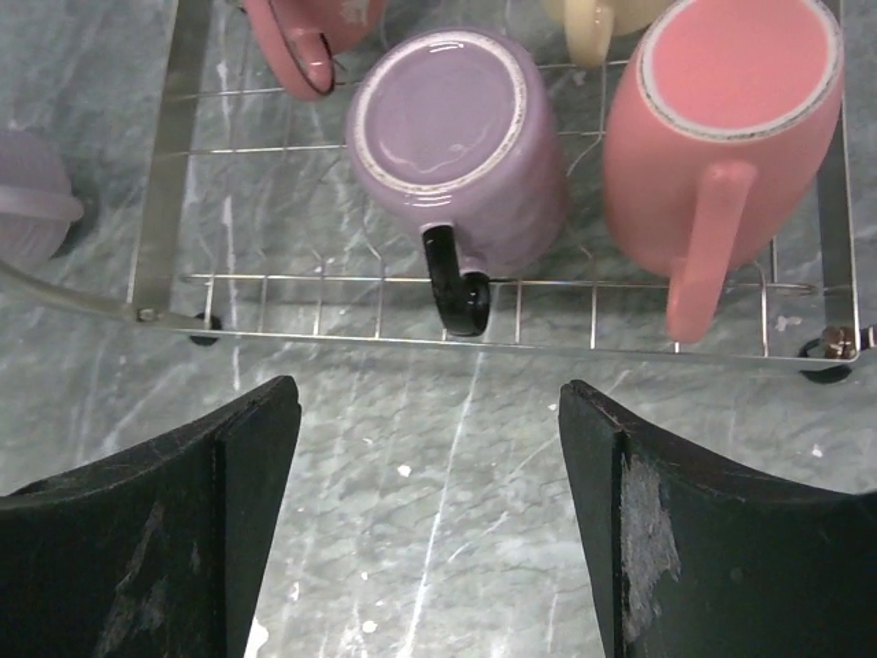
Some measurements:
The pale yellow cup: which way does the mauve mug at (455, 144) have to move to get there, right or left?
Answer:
Right.
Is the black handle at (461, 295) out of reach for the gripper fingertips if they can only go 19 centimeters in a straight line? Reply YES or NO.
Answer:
NO.
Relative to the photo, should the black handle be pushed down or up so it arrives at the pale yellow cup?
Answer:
Up.
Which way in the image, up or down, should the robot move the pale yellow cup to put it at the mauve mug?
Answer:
Down.
